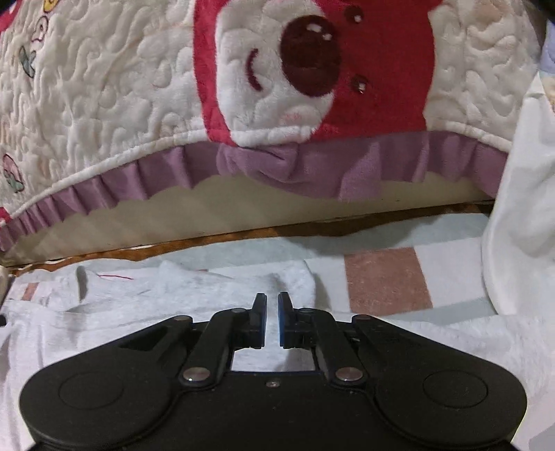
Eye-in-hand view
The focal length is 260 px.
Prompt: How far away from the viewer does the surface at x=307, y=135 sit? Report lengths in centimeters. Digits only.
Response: 14.6

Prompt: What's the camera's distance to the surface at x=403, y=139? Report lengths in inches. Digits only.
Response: 6.4

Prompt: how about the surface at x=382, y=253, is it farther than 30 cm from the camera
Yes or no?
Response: No.

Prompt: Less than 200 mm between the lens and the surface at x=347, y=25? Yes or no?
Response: Yes.

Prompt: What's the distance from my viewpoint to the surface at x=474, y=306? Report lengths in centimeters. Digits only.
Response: 15.3

